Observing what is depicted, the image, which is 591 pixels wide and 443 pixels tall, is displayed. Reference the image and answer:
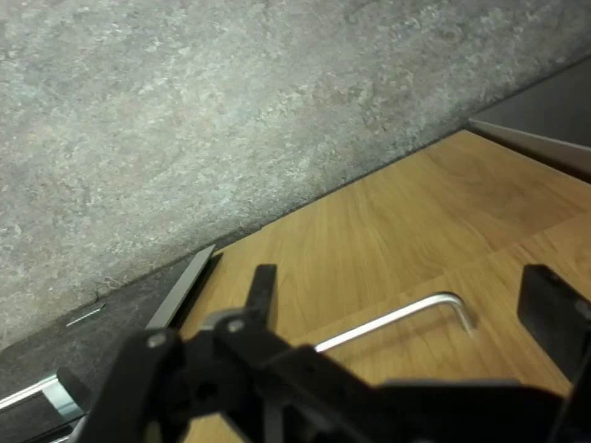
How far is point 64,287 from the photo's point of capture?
1.147 meters

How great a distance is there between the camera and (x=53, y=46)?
0.970 metres

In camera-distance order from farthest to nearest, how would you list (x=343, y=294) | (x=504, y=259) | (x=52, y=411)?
(x=52, y=411) > (x=343, y=294) > (x=504, y=259)

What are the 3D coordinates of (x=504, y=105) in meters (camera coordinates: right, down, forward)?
(0.369, -0.205, 0.787)

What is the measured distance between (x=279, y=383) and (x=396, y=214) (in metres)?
0.567

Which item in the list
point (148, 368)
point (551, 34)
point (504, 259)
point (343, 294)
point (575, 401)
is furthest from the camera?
point (551, 34)

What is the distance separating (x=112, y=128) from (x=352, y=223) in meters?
0.623

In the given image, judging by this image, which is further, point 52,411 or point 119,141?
point 119,141

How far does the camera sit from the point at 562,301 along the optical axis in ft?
0.427

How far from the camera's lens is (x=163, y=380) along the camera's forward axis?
0.097 m

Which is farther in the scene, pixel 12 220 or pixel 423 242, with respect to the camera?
pixel 12 220

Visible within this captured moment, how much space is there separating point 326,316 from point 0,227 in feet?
3.205

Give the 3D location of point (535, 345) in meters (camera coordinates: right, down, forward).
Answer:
(0.127, 0.066, 0.235)

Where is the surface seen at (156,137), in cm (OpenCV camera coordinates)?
(-31.0, -18.8, 101.8)

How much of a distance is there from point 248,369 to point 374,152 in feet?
3.063

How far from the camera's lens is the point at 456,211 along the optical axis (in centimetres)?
54.2

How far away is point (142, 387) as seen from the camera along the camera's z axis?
93 millimetres

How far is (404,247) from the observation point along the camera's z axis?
0.525 m

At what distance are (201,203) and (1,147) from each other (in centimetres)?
46.0

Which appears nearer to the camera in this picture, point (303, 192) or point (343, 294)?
point (343, 294)

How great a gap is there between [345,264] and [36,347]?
66.5cm

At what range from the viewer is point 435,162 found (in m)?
0.767

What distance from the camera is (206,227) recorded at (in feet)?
3.528
